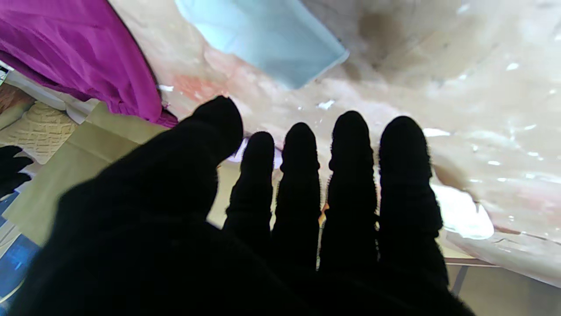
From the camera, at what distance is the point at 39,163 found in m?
0.782

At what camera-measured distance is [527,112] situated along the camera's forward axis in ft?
0.363

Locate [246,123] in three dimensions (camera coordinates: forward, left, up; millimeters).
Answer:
(273, 41, 36)

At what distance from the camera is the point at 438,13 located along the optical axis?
89mm

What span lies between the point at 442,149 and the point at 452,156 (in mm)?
12

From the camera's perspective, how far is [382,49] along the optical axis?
0.113 m

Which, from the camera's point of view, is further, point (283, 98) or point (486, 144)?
point (283, 98)

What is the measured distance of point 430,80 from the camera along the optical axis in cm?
11.8

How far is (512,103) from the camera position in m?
0.110

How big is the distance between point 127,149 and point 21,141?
27.85 inches

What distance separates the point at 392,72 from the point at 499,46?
1.67 inches

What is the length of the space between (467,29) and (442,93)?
3.8 cm

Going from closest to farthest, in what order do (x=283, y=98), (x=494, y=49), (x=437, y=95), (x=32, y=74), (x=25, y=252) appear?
(x=494, y=49) → (x=437, y=95) → (x=283, y=98) → (x=32, y=74) → (x=25, y=252)

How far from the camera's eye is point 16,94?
2.874 ft

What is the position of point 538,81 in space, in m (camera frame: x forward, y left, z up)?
(0.096, -0.105, 0.030)

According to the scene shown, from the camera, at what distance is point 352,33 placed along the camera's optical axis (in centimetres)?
11.3

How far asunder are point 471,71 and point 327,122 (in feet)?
0.344

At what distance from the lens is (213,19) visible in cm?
14.0

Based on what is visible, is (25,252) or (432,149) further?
(25,252)

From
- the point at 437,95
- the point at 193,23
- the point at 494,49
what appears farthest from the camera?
the point at 193,23

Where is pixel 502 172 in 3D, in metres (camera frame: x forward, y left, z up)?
(0.161, -0.150, -0.012)

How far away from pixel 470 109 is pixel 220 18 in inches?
5.70

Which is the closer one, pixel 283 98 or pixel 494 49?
pixel 494 49
